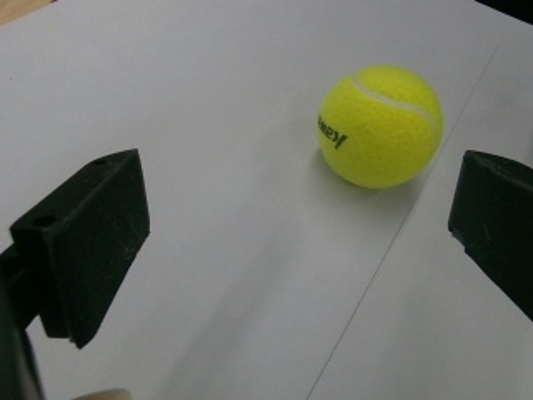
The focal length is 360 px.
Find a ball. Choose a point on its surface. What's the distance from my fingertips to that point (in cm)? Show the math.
Where the fingertips would meet: pixel (308, 206), depth ~ 11.2 cm
Ball: pixel (380, 125), depth ~ 17.1 cm
Ahead = object depth - fingertip depth = 17.1 - 11.2 = 5.9 cm
Right of the fingertips ~ 4.0 cm
Down from the fingertips ~ -3.7 cm
Distance = sqrt(ahead**2 + right**2 + down**2) = sqrt(5.9**2 + 4.0**2 + (-3.7)**2) = 8.0 cm
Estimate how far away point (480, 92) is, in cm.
28.6
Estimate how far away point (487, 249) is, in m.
0.084
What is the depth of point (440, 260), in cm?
20.0
